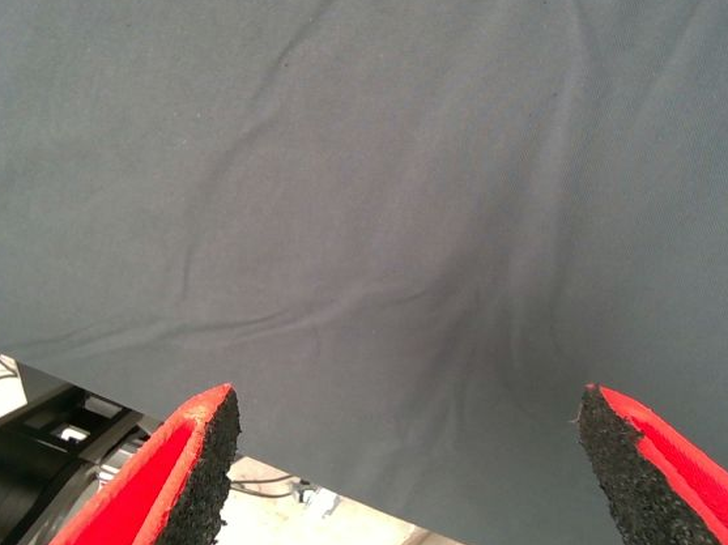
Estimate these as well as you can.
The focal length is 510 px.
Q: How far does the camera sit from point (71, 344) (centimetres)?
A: I'd say 27.7 centimetres.
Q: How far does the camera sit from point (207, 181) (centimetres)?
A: I'd say 24.9 centimetres.
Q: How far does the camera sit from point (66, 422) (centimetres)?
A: I'd say 75.5 centimetres.
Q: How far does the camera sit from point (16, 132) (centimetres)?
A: I'd say 24.5 centimetres.
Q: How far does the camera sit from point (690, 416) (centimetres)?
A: I'd say 26.9 centimetres.
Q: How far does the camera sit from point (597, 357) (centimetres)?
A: I'd say 26.4 centimetres.
